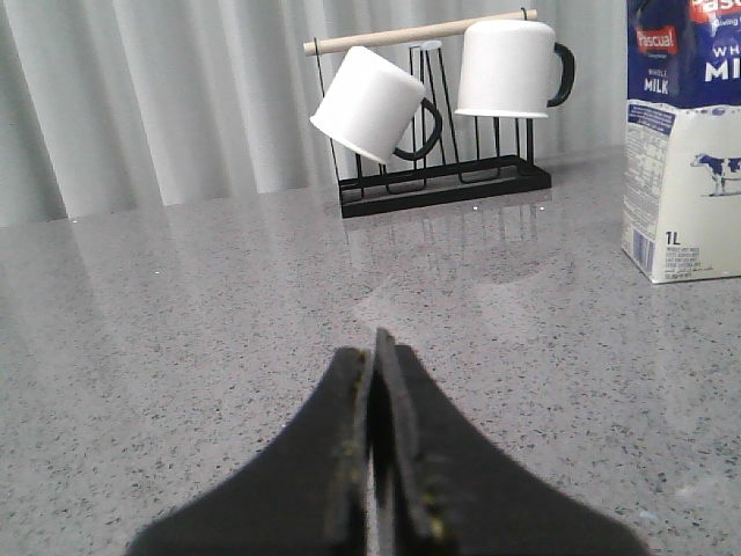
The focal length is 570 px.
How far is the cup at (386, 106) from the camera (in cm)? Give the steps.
Physical size: about 8.6 cm
Edge pixels: (359, 153), (406, 73)
Size in pixels = sqrt((406 - 359)^2 + (153 - 73)^2) = 93 px
Distance = focal length * physical size / size in pixels = 570 * 8.6 / 93 = 52.7 cm
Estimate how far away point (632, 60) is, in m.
0.380
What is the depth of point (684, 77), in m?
0.320
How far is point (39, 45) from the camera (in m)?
0.718
